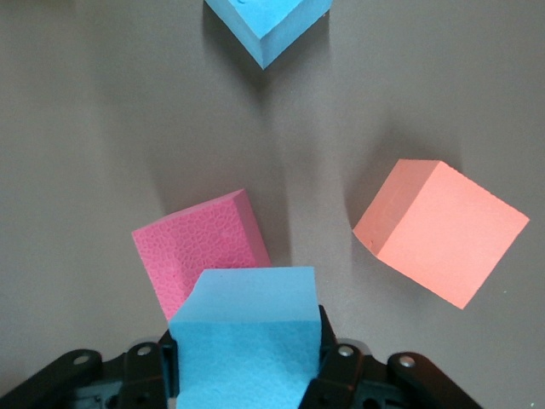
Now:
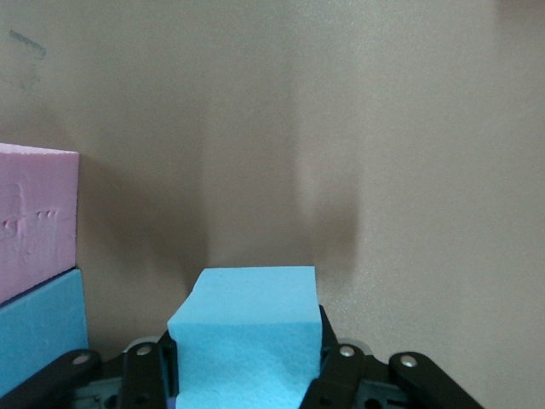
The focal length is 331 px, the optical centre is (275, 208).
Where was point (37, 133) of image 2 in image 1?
out of view
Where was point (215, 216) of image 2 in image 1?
out of view
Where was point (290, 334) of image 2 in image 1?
moved
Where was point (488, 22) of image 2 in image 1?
hidden
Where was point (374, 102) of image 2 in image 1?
hidden
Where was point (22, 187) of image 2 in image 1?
out of view
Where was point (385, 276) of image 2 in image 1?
out of view
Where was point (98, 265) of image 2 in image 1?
out of view
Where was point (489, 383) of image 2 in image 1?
out of view
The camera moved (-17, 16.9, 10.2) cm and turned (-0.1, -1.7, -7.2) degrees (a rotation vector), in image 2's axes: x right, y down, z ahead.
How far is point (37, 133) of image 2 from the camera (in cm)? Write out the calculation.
Match in image 1: out of view, so can't triangulate
Depth ≈ 17.1 cm
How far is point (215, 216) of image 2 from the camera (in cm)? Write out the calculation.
Match in image 1: out of view, so can't triangulate
Depth ≈ 17.2 cm
